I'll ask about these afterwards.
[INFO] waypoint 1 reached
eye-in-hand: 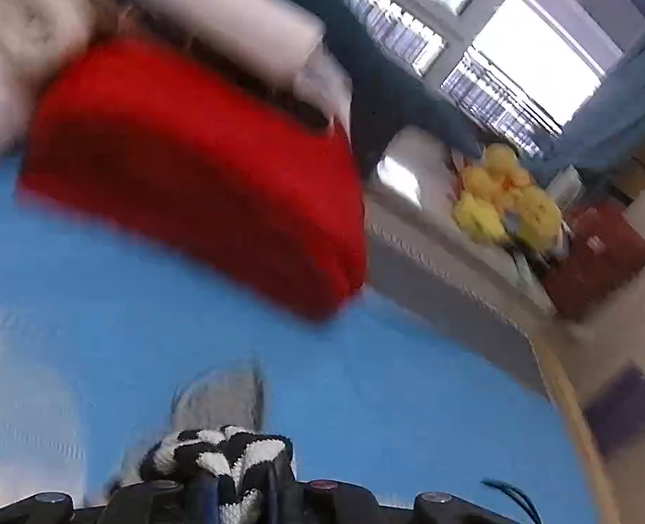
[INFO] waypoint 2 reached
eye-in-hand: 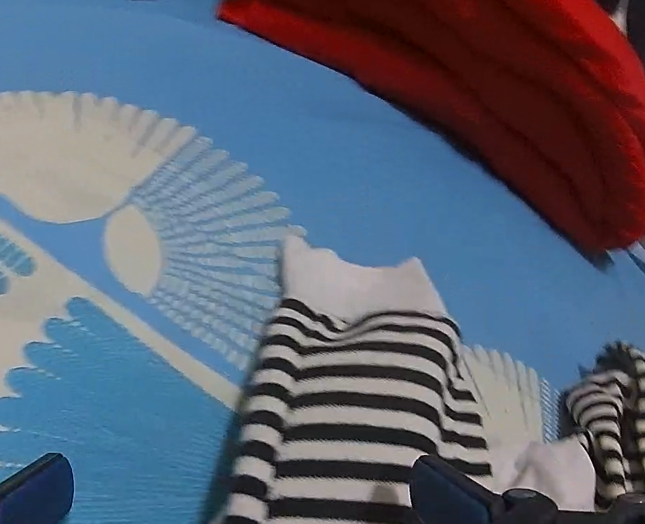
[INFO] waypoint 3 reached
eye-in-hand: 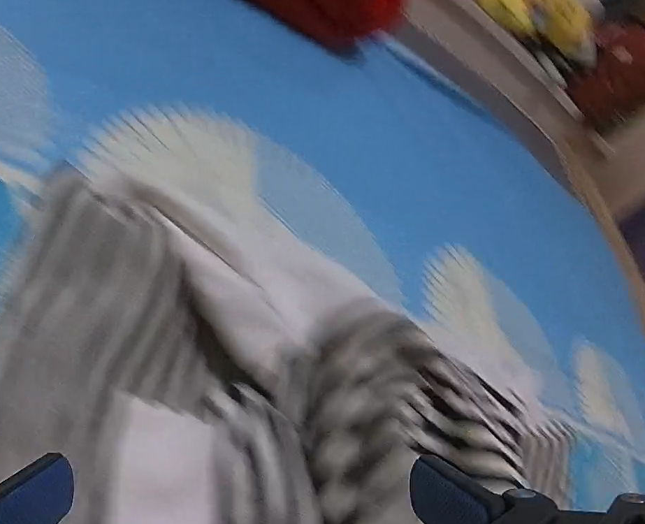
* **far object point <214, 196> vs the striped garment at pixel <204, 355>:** point <214, 196>
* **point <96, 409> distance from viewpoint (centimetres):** 20.9
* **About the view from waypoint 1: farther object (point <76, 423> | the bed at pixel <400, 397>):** bed at pixel <400, 397>
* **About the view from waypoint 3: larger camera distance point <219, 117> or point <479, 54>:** point <479, 54>
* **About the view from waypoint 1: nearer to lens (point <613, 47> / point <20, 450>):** point <20, 450>
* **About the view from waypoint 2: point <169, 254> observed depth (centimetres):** 26.1
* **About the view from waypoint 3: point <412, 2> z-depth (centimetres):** 111.1
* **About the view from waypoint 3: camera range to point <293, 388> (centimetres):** 26.4
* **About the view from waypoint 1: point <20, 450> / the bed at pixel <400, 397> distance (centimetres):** 66.2
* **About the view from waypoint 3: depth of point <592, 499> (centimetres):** 49.1
